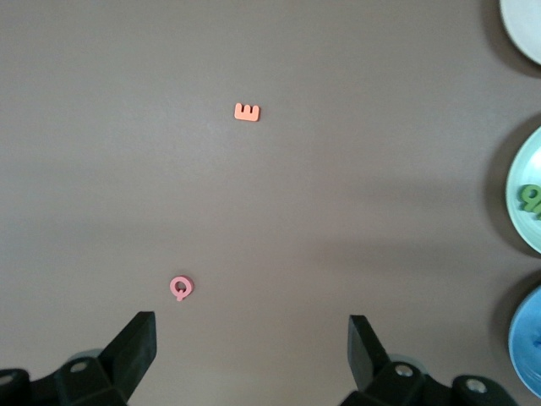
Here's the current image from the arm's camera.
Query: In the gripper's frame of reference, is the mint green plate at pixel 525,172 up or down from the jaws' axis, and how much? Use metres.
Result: Up: 0.083m.
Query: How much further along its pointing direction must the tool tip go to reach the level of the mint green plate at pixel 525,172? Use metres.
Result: 0.255m.
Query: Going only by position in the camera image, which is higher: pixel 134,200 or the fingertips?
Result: Pixel 134,200.
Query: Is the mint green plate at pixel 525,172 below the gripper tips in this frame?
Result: No.
